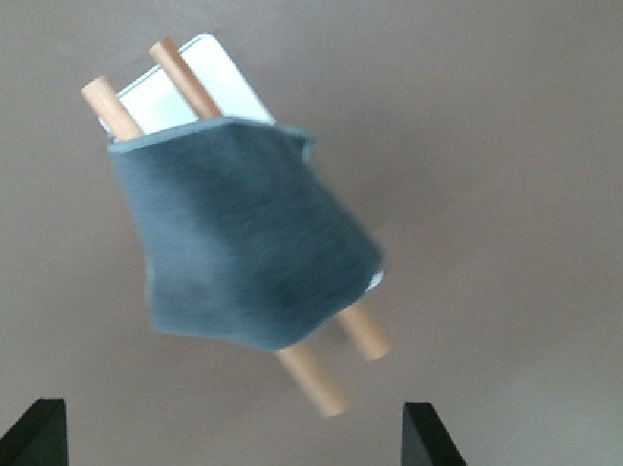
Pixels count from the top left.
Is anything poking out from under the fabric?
Yes, some items stick out from under it at both ends.
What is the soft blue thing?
A piece of cloth.
In a straight line, how far is the cloth at [239, 243] from the fingertips?
15.5 centimetres.
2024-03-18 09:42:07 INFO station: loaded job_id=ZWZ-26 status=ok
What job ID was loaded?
The job ID loaded was ZWZ-26.
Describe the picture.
A blue cloth lies over two wooden rods and a flat white object on a plain greyish-brown surface, with two dark gripper tips at the bottom edge.
